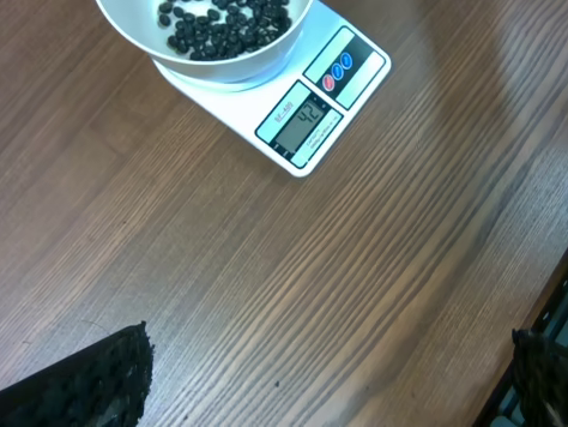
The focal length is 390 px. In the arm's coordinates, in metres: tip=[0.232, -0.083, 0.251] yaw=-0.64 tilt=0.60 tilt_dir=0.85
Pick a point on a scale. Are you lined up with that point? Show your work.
Scale: at (289, 108)
Spot straight below the gripper: (320, 289)
Gap right in the image ≈ -0.032 m
Gap up in the image ≈ 0.164 m
Image right, in the arm's axes = (cos(yaw), sin(yaw)) = (cos(-0.64), sin(-0.64)) = (0.802, -0.597)
Image up, in the arm's axes = (-sin(yaw), cos(yaw)) = (0.597, 0.802)
Move = gap right × image right + gap up × image up = -0.032 × (0.802, -0.597) + 0.164 × (0.597, 0.802) = (0.072, 0.151) m
New position = tip + move = (0.232, -0.083) + (0.072, 0.151) = (0.304, 0.068) m
Distance to move = √(0.072² + 0.151²) = 0.167 m
Lined up (within 0.02 m)? 0.167 ≥ 0.02, so no
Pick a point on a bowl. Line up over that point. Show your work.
Bowl: at (130, 24)
Spot straight below the gripper: (320, 289)
Gap right in the image ≈ -0.151 m
Gap up in the image ≈ 0.201 m
Image right, in the arm's axes = (cos(yaw), sin(yaw)) = (cos(-0.64), sin(-0.64)) = (0.802, -0.597)
Image up, in the arm's axes = (-sin(yaw), cos(yaw)) = (0.597, 0.802)
Move = gap right × image right + gap up × image up = -0.151 × (0.802, -0.597) + 0.201 × (0.597, 0.802) = (-0.001, 0.251) m
New position = tip + move = (0.232, -0.083) + (-0.001, 0.251) = (0.231, 0.168) m
Distance to move = √((-0.001)² + 0.251²) = 0.251 m
Already lined up (within 0.02 m)? 0.251 ≥ 0.02, so no
